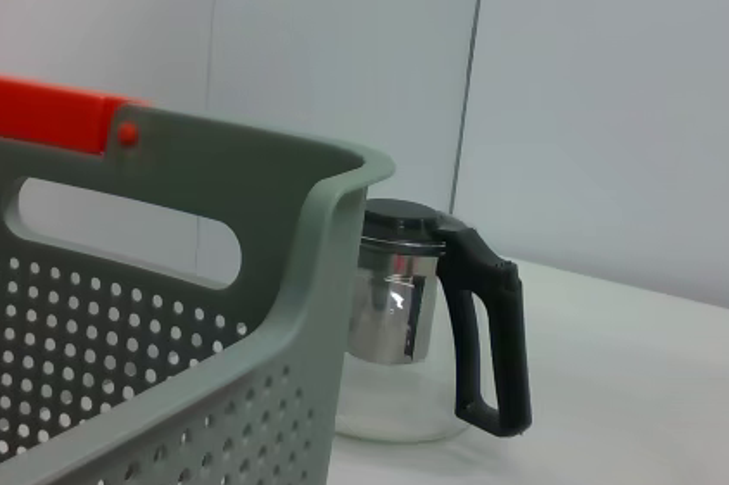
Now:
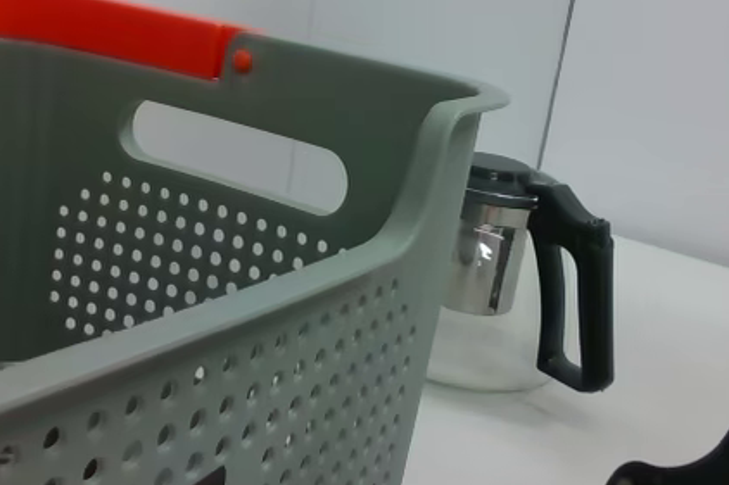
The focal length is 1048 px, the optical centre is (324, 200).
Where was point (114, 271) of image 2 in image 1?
[7, 357]
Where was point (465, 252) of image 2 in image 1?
[378, 302]
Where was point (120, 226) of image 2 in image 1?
[10, 310]
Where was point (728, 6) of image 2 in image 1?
[623, 33]
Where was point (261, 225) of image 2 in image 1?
[157, 301]
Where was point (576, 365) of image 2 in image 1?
[493, 409]
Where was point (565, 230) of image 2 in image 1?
[474, 274]
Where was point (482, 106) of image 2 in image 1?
[366, 180]
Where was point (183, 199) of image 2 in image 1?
[75, 278]
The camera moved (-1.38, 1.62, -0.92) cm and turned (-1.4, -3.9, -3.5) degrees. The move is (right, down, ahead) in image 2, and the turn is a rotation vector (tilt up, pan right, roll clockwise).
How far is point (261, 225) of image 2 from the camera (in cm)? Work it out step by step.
Same point in image 1: (157, 301)
Lens distortion: small
With the camera's turn undone = (157, 301) rotated by (1.4, 3.9, 3.5) degrees = (225, 266)
Disparity in y = 266 − 225 = 41 px
Pixels from centre = 266 − 200 = 66 px
Depth = (focal length × move down − pixels from centre × move ahead) / disparity = (1048 × 1.62 − 66 × (-0.92)) / 41 = (1697.76 − (-60.72)) / 41 = 1758.48 / 41 = 42.9 cm
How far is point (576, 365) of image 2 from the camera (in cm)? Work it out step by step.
Same point in image 1: (493, 409)
Lens distortion: small
With the camera's turn undone = (493, 409) rotated by (1.4, 3.9, 3.5) degrees = (554, 397)
Disparity in y = 397 − 365 = 32 px
Pixels from centre = 397 − 200 = 197 px
Depth = (focal length × move down − pixels from centre × move ahead) / disparity = (1048 × 1.62 − 197 × (-0.92)) / 32 = (1697.76 − (-181.24)) / 32 = 1879 / 32 = 58.7 cm
